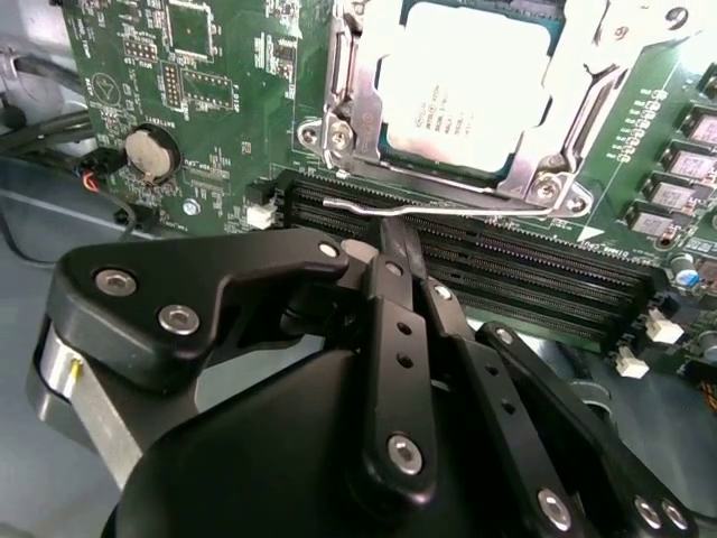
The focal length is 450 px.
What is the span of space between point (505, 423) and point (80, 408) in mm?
74

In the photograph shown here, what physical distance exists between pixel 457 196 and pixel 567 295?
0.058 m

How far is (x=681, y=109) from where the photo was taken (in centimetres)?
12.4

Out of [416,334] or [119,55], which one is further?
[119,55]

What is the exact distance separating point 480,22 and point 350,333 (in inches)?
3.52

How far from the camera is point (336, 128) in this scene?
0.150 m

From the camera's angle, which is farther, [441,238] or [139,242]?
[441,238]

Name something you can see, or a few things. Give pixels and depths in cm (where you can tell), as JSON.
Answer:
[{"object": "coin cell battery", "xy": [149, 155], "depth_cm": 17.8}, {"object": "motherboard socket", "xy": [336, 123], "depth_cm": 14.9}, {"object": "cpu", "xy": [465, 87], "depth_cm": 12.9}, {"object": "thin wire lever", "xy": [471, 212]}]

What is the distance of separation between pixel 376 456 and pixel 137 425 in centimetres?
3.6

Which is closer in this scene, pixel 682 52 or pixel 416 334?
pixel 416 334

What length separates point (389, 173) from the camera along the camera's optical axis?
0.518 feet

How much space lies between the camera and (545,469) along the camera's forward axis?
0.075 meters

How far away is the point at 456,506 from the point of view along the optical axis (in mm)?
69

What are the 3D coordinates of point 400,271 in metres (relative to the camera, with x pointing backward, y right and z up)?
(-0.124, 0.012, -0.002)

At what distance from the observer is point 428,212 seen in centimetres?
16.1

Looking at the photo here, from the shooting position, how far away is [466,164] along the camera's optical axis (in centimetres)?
14.3

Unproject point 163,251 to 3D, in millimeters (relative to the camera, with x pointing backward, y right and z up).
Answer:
(-85, -37, 3)

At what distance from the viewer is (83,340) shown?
6.9 centimetres
